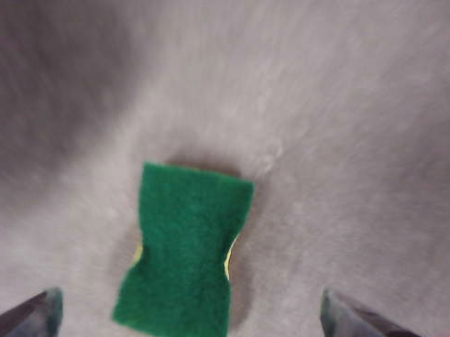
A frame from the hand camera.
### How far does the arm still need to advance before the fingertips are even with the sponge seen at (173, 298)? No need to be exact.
9 centimetres

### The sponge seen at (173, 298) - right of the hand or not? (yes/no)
No

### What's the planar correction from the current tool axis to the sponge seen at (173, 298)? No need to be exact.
1 centimetre to the left, 6 centimetres down

